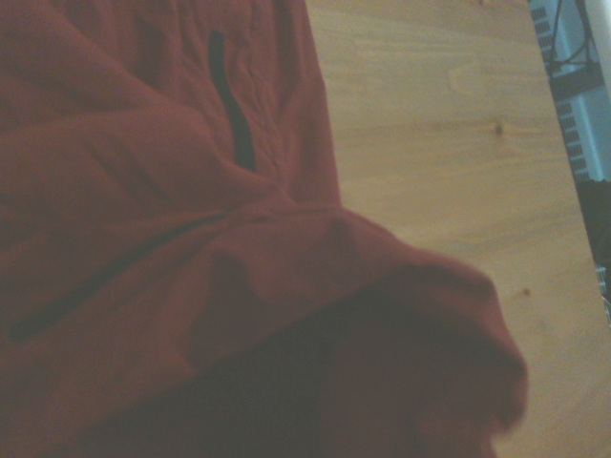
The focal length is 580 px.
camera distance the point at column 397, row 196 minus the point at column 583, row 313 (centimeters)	-14.0
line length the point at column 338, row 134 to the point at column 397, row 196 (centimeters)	5.2
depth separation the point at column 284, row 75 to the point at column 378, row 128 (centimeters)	5.0
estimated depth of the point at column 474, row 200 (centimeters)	37.7
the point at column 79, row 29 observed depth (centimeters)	20.0
